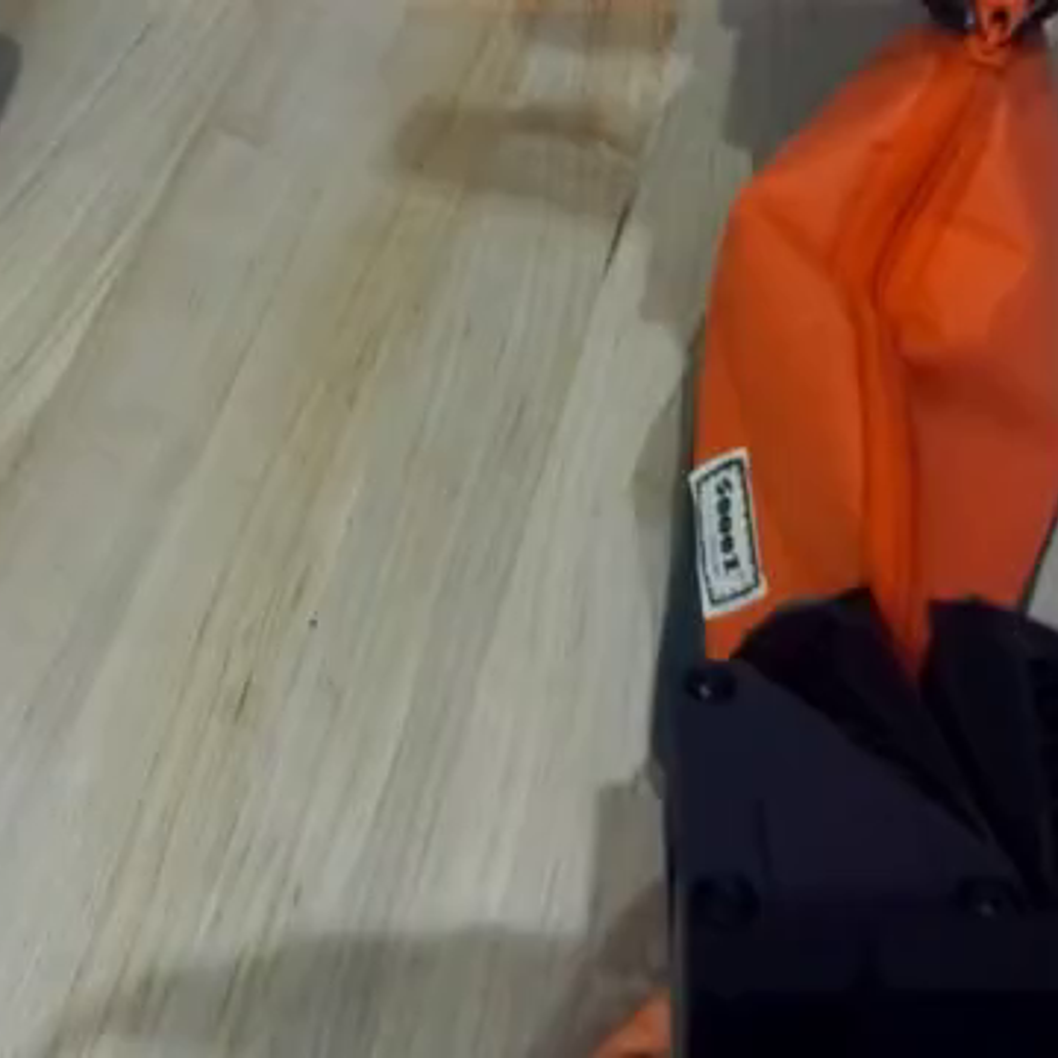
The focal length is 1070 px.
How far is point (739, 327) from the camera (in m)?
0.236
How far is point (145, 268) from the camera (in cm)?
31.4
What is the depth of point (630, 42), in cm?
36.8
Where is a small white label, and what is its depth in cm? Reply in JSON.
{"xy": [727, 530], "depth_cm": 23.4}
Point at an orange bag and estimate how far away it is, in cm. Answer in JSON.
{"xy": [897, 324], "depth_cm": 22.4}
